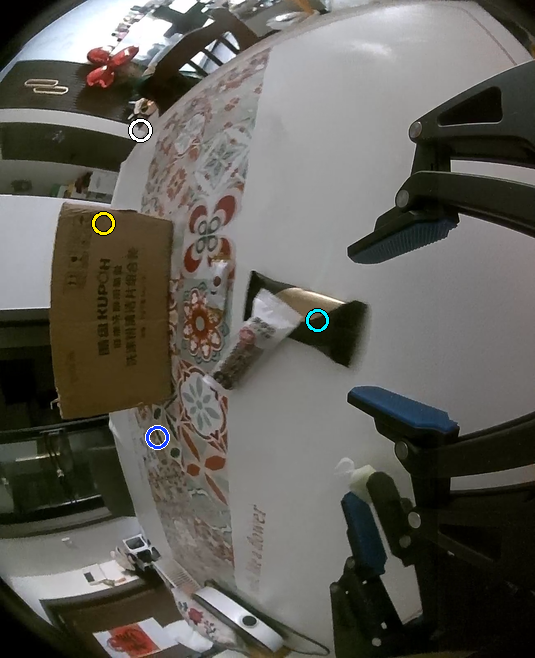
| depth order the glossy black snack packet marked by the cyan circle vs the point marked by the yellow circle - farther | The point marked by the yellow circle |
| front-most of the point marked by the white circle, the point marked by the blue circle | The point marked by the blue circle |
